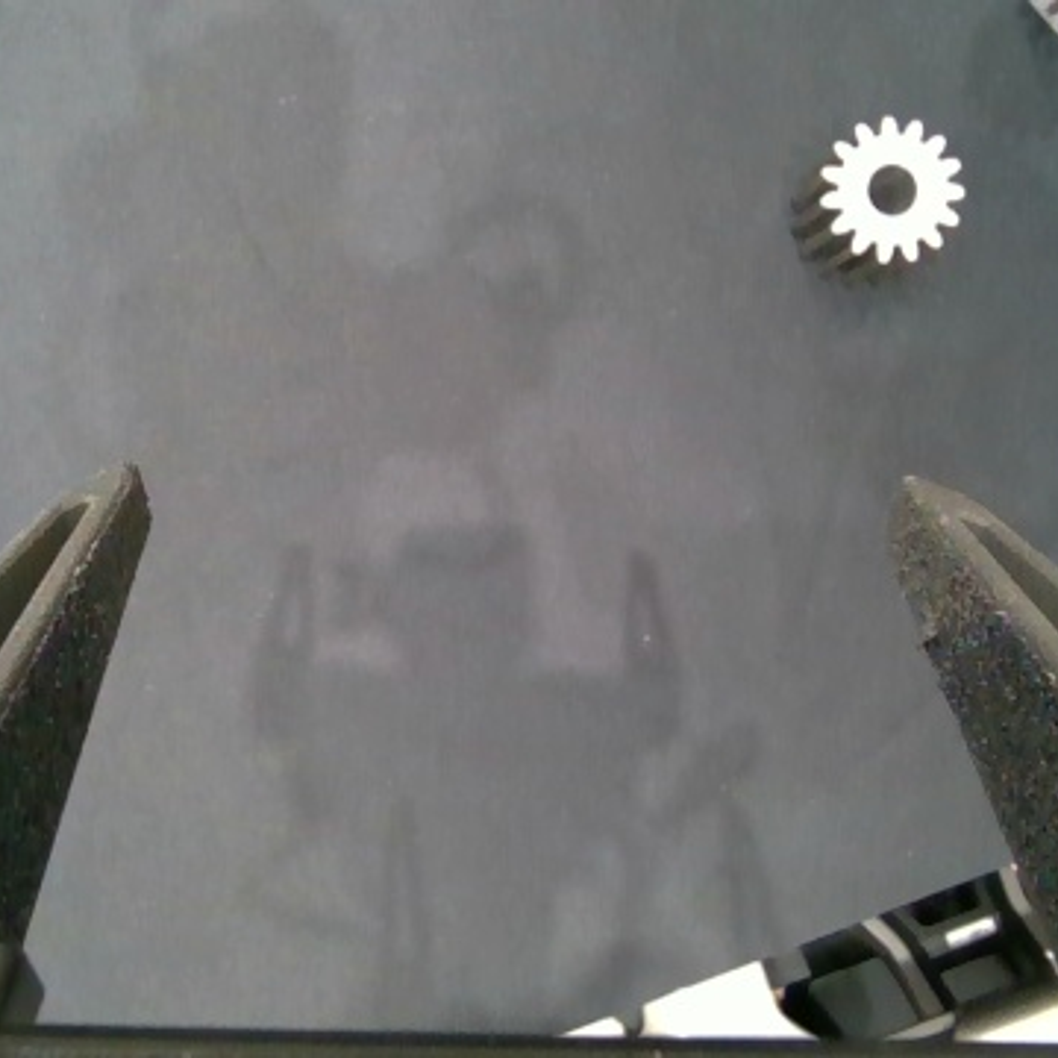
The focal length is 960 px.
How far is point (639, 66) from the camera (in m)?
0.302
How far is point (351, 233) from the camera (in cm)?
30.2
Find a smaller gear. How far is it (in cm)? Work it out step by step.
Location: (871, 210)
Edge pixels: (831, 166), (940, 246)
Size in pixels = √((940 - 831)² + (246 - 166)²) = 135 px
Actual size ≈ 4.0 cm
Distance = focal length × actual size / size in pixels = 960 × 4.0 / 135 = 28.4 cm
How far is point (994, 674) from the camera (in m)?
0.099
